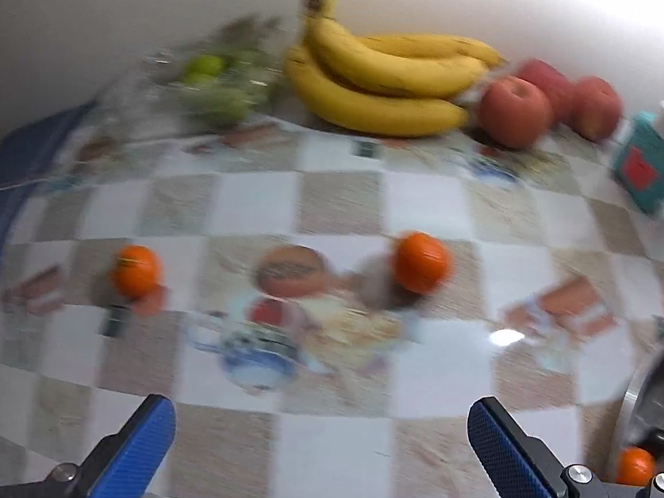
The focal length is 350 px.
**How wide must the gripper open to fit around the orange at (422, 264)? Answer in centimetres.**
~3.6 centimetres

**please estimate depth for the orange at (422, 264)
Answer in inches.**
~7.7 inches

